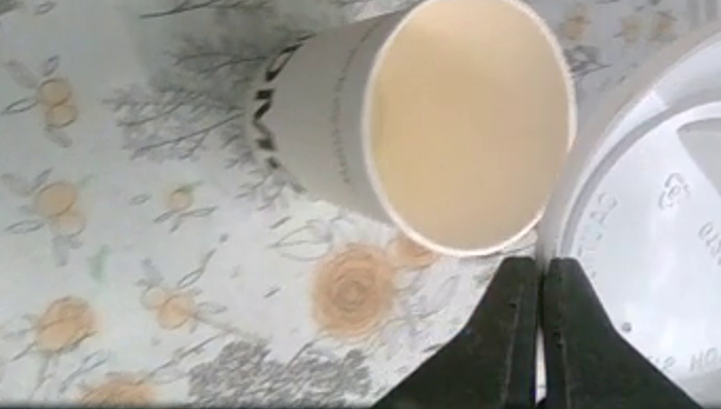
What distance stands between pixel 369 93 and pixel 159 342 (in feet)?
0.480

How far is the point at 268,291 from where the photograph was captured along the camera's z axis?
1.272ft

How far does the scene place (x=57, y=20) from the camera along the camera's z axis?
33.5 cm

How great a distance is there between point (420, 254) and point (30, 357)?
0.164m

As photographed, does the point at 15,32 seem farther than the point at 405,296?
No

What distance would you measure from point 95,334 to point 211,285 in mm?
44

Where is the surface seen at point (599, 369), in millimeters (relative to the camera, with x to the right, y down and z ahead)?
(25, 17, 92)

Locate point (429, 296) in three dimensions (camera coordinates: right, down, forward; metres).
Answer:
(0.033, 0.043, 0.430)

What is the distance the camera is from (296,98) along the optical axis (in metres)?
0.321

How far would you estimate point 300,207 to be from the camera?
392 millimetres

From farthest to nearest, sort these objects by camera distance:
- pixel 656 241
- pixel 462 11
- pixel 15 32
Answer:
pixel 15 32 > pixel 462 11 > pixel 656 241

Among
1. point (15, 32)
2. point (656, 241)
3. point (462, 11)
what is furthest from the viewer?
point (15, 32)

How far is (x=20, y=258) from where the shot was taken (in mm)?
338

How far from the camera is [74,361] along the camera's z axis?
1.152 feet

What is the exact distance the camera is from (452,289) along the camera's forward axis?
43.9 centimetres

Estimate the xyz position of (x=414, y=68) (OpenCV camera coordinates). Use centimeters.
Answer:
(2.2, -5.5, 36.6)

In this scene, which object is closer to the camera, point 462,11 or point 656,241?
point 656,241

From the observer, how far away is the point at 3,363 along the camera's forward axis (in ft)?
1.111

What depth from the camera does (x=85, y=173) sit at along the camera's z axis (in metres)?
0.345

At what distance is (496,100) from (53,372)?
0.182 meters

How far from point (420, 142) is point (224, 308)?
0.331 ft

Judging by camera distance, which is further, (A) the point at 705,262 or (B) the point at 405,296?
(B) the point at 405,296

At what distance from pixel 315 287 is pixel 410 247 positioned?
5.0cm
